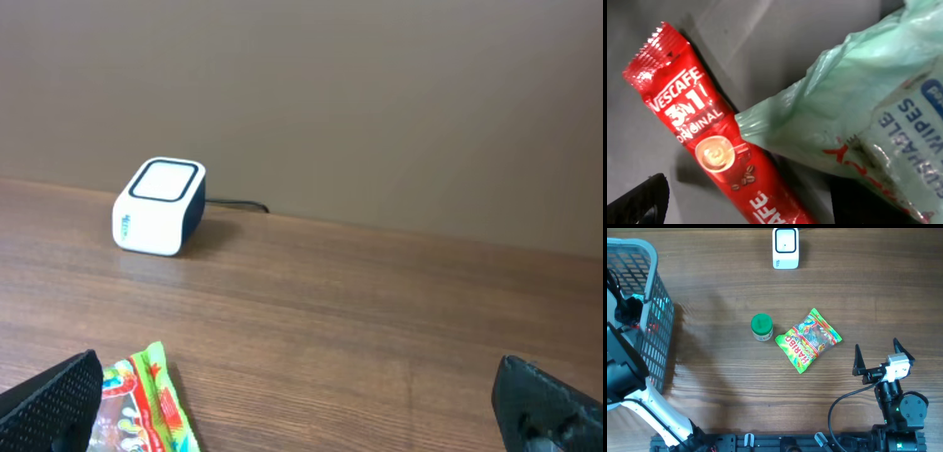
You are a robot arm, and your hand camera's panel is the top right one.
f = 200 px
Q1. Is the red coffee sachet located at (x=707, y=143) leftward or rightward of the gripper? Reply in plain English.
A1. The lateral correction needed for the red coffee sachet located at (x=707, y=143) is to the left.

